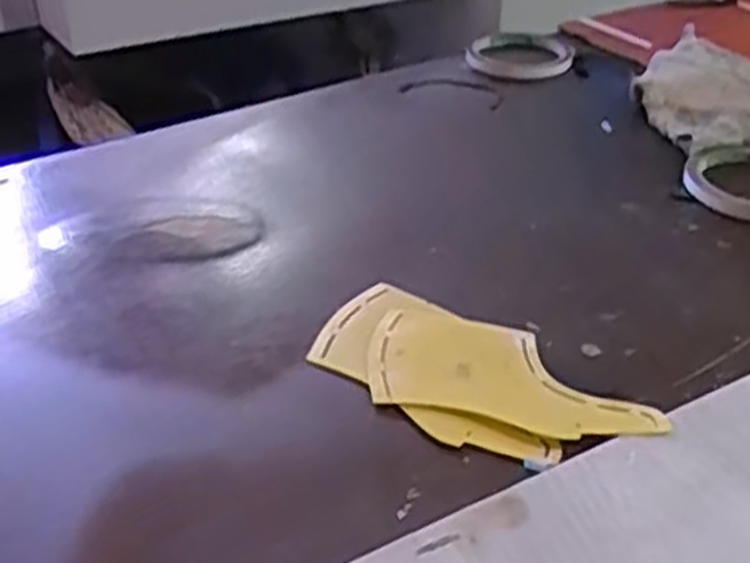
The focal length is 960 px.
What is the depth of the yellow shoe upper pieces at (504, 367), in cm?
44.3
